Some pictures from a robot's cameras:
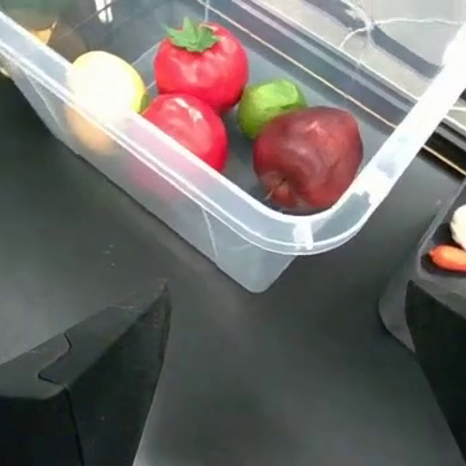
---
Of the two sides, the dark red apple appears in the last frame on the right.
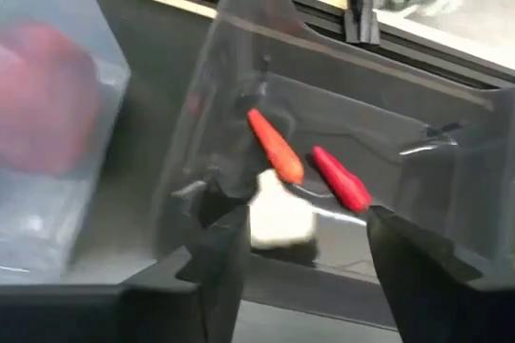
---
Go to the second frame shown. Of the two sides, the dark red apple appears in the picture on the left.
